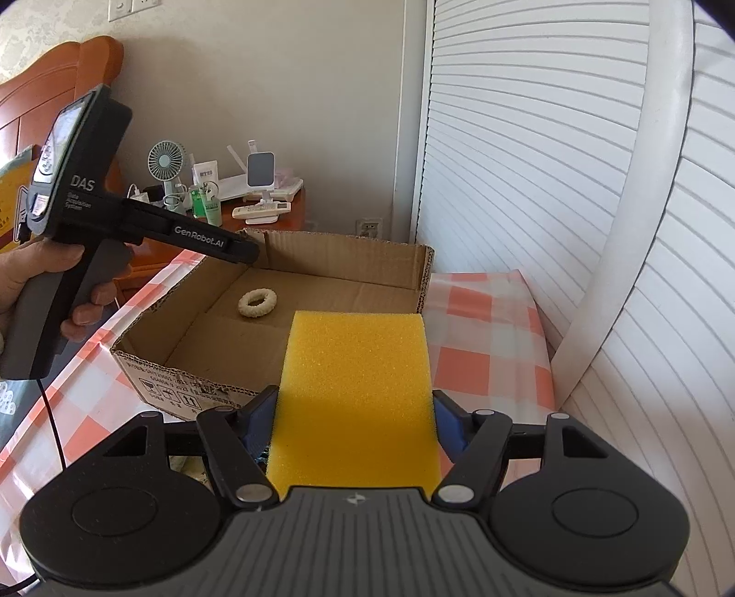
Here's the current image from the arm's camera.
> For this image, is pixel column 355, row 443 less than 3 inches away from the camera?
No
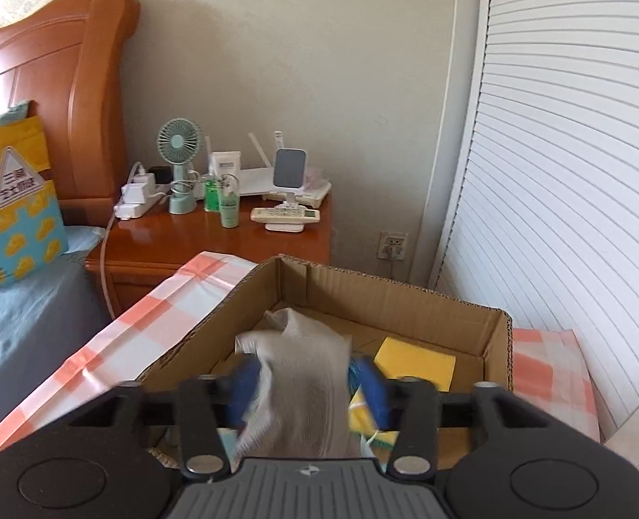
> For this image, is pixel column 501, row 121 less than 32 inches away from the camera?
Yes
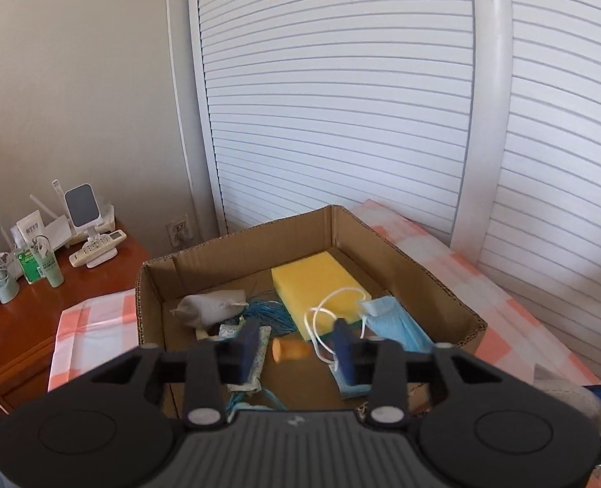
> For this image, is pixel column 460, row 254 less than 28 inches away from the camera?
Yes
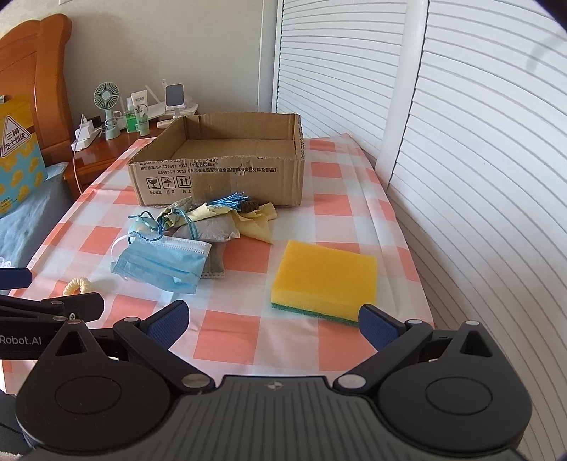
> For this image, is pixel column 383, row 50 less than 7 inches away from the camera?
No
